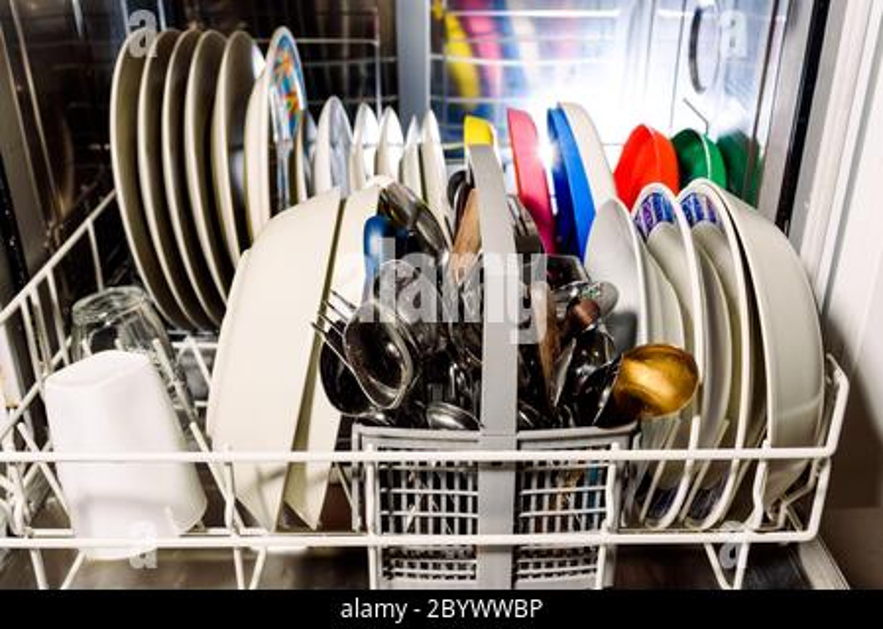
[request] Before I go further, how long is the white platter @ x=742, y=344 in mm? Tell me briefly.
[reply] close to 237 millimeters
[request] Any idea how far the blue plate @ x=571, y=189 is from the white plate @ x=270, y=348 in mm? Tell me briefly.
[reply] Around 314 millimeters.
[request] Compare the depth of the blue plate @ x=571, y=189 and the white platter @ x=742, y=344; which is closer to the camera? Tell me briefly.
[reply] The white platter, I think.
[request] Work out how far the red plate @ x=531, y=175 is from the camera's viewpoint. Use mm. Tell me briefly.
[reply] Depth: 1201 millimeters.
